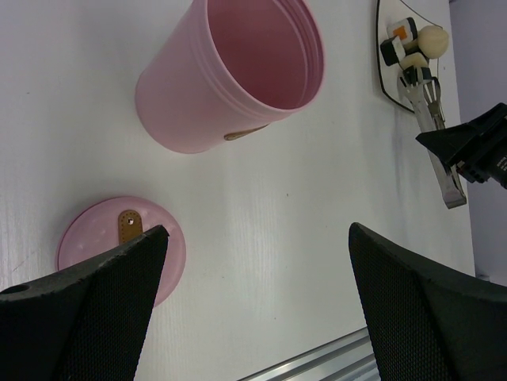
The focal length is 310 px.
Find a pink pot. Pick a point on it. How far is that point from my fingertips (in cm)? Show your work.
Where the fingertips would meet: at (254, 230), depth ≈ 14.9 cm
Pink pot: at (238, 67), depth ≈ 31.6 cm
Ahead = object depth - fingertip depth = 31.6 - 14.9 = 16.7 cm
Right of the fingertips ≈ -1.8 cm
Down from the fingertips ≈ -14.6 cm
Total distance = sqrt(ahead^2 + right^2 + down^2) = sqrt(16.7^2 + (-1.8)^2 + (-14.6)^2) = 22.3 cm
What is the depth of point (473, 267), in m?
0.710
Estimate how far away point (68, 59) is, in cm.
27.6
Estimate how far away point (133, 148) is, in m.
0.302
